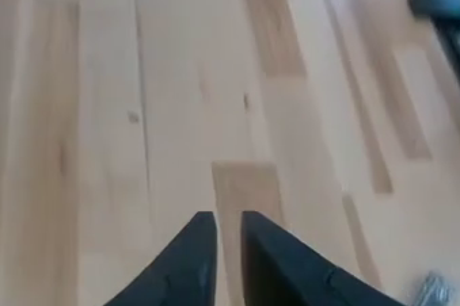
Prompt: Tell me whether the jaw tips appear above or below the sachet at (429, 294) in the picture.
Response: Above.

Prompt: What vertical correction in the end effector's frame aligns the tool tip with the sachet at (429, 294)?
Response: Down by 12.4cm.

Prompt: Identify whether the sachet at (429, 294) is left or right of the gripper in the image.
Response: Right.

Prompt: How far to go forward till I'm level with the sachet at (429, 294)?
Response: 13.6cm.

